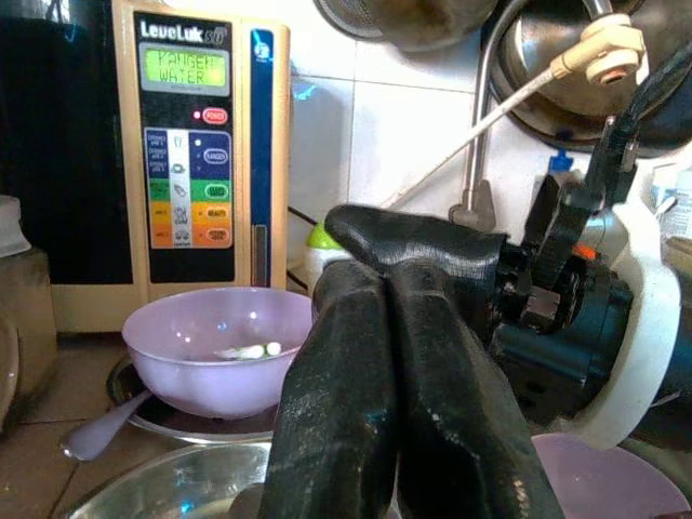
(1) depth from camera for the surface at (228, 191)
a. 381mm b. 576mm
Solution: a
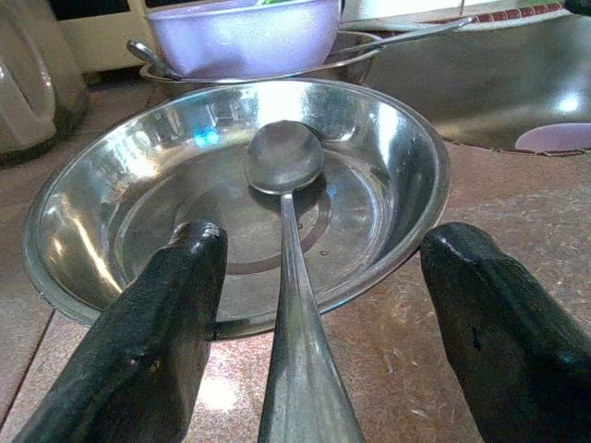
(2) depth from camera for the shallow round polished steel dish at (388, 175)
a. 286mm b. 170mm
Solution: b
